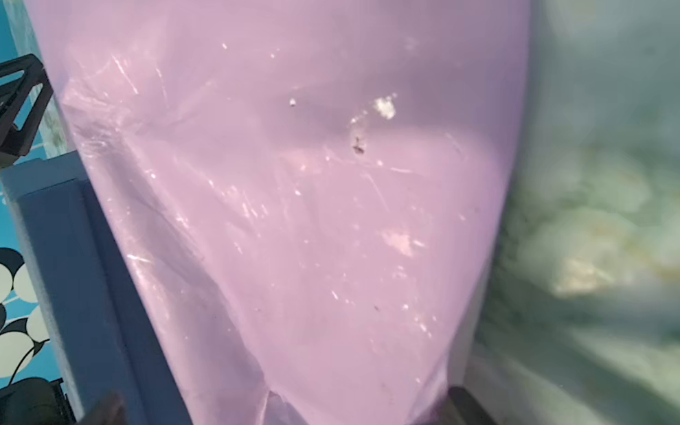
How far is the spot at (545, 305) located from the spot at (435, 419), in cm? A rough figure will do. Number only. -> 4
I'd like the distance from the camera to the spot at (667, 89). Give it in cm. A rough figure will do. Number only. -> 7
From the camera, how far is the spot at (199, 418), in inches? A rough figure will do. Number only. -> 6
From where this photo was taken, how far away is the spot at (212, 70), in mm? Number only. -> 104
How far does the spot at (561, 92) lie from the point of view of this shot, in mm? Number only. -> 80
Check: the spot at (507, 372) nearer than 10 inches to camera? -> Yes
